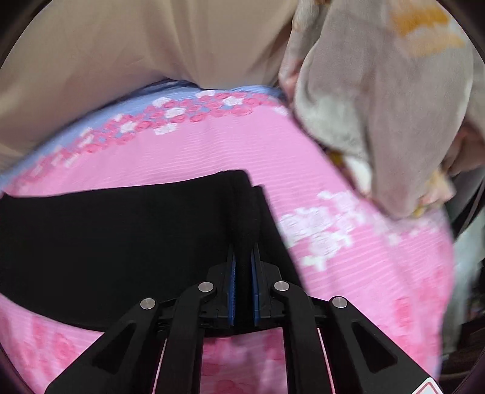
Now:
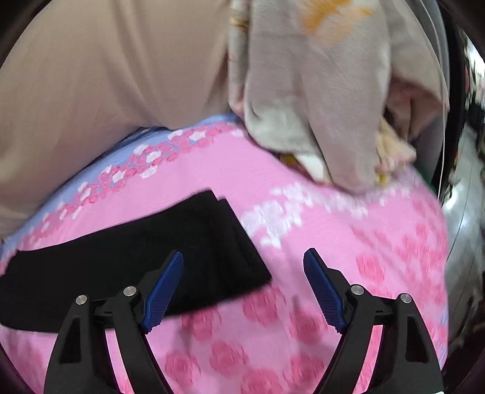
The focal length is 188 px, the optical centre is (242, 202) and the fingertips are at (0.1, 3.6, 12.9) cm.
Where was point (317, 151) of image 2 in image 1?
[368, 158]
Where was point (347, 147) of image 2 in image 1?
[406, 168]
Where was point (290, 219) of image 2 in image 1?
[338, 237]
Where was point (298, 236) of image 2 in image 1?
[346, 262]
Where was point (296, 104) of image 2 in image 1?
[358, 100]
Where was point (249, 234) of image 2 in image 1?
[287, 243]
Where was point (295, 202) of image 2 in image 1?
[345, 216]
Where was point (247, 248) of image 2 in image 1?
[284, 261]
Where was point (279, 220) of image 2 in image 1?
[325, 234]
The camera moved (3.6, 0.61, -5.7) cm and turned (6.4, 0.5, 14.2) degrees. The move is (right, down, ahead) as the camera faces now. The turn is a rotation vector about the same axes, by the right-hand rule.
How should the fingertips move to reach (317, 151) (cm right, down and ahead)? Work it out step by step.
Match in image 1: (368, 158)
Lens distortion: too large to triangulate
Depth ≈ 28.2 cm
Right of the camera ≈ 12.2 cm
Down from the camera ≈ -8.4 cm
From the fingertips = (right, down, depth) - fingertips = (12.2, -8.4, 28.2) - (0.1, 3.6, 12.9) = (12.1, -12.0, 15.3) cm
If I closed now, would that point be between the fingertips? no
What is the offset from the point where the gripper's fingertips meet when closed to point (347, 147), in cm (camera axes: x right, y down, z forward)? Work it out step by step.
Match in image 1: (406, 168)
Lens distortion: too large to triangulate
Depth ≈ 22.8 cm
Right of the camera ≈ 14.8 cm
Down from the camera ≈ -7.7 cm
From the fingertips = (right, down, depth) - fingertips = (14.8, -7.7, 22.8) - (0.1, 3.6, 12.9) = (14.7, -11.3, 9.9) cm
If I closed now, would that point be between the fingertips? no
